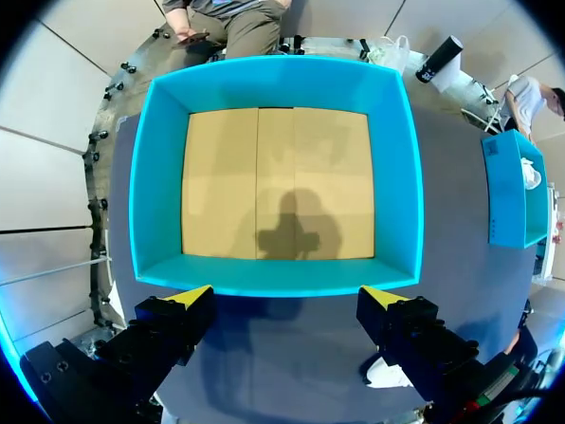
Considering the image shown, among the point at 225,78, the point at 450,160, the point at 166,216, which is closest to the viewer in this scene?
the point at 225,78

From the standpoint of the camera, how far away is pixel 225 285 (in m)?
0.21

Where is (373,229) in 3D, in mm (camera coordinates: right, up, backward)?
(167, -31, -339)

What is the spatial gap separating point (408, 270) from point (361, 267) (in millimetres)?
74

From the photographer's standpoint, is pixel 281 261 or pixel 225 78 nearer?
pixel 225 78

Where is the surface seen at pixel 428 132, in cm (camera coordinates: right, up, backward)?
(33.0, 18.2, -33.8)

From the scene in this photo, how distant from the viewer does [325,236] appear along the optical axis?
0.34 m

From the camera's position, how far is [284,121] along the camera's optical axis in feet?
1.12

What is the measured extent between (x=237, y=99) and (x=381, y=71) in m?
0.24

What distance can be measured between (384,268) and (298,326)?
20.1 cm

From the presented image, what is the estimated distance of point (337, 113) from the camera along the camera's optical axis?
339mm

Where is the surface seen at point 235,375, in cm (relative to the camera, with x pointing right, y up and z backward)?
(-11.3, -37.9, -34.4)

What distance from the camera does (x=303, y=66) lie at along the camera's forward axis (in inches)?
8.86

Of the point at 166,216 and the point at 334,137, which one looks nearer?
the point at 166,216

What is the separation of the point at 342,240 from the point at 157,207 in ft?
1.03

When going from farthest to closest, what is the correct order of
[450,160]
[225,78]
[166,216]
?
1. [450,160]
2. [166,216]
3. [225,78]

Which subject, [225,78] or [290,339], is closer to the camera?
[225,78]

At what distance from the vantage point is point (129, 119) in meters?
0.36

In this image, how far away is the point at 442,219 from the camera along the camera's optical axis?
13.27 inches

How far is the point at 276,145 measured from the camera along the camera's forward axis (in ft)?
1.12

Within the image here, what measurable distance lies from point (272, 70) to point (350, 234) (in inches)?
11.66

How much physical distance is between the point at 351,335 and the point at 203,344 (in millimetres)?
319

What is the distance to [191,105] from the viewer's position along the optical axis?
1.034ft
